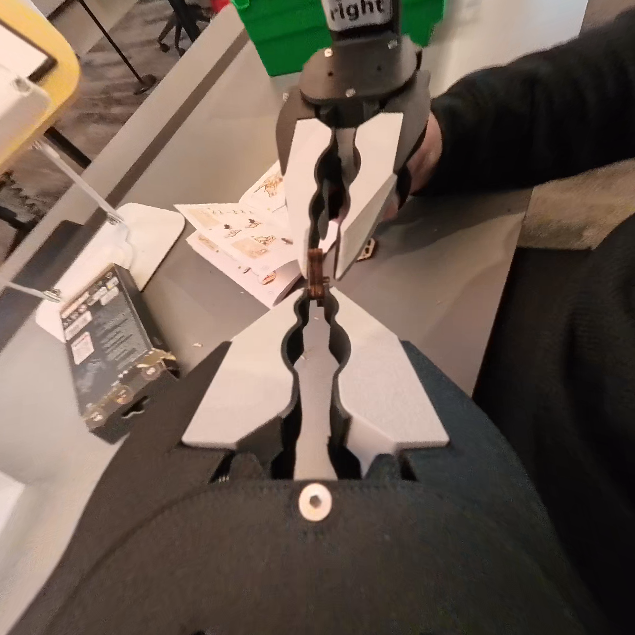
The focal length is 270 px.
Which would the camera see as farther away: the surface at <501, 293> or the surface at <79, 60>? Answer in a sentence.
The surface at <79, 60> sits farther back.

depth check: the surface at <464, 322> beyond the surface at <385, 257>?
no

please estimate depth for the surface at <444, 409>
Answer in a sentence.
I'd estimate 7.1 cm.

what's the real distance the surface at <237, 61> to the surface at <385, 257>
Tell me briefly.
About 57.5 cm.

